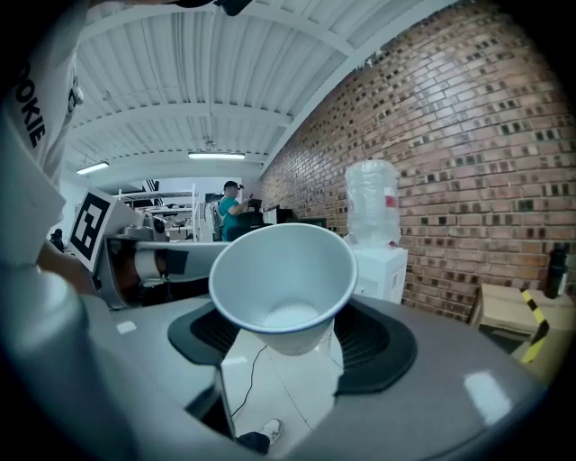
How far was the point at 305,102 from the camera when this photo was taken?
154.7 centimetres

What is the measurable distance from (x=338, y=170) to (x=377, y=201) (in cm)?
74.2

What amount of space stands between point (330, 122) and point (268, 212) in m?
1.292

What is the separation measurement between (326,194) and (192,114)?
6.984 feet

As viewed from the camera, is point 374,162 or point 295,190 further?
point 295,190

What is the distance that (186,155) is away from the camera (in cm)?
246.7

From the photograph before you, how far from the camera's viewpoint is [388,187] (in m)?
0.527

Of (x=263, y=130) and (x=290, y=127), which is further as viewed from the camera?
(x=263, y=130)

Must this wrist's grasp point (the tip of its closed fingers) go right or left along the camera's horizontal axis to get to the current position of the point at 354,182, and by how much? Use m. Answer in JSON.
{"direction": "right", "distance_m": 0.333}

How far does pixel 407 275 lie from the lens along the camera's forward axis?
666mm

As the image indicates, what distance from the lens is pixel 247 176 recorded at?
11.527ft

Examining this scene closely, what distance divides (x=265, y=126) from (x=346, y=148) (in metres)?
1.936

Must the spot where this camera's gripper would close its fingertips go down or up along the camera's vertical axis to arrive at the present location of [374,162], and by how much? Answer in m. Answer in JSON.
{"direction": "up", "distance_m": 0.360}

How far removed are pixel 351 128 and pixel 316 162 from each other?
0.549 m

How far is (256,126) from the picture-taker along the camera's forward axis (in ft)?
7.130

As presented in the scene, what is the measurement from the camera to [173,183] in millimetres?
3376

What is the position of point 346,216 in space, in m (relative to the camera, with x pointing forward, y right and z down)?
(1.125, 0.506, -0.092)

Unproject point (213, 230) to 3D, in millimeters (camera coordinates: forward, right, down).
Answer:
(1601, -954, 48)

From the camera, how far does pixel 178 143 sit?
2.115 metres

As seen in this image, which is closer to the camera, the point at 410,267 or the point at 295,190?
the point at 410,267

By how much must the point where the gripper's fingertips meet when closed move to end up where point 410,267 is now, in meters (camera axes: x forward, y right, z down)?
(0.543, 0.756, 0.197)

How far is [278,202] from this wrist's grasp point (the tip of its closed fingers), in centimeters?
250.3

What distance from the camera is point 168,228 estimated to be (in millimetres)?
2331

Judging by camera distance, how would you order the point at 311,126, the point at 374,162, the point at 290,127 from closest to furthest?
1. the point at 374,162
2. the point at 311,126
3. the point at 290,127

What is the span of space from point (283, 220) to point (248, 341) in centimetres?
121.1

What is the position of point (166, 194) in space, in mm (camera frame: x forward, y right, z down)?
(2353, -2702, -711)

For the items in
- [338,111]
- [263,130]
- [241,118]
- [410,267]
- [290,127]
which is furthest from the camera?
[263,130]
